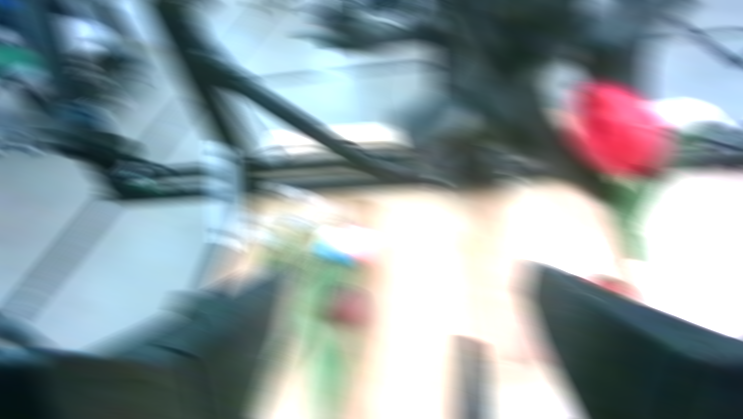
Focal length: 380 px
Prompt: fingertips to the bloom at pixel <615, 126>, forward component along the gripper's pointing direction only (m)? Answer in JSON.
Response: {"value_m": 0.090}

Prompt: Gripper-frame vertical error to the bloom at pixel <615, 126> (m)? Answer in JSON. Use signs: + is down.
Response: {"down_m": -0.030}

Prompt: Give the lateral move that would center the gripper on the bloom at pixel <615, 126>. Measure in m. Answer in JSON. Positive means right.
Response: {"right_m": 0.107}

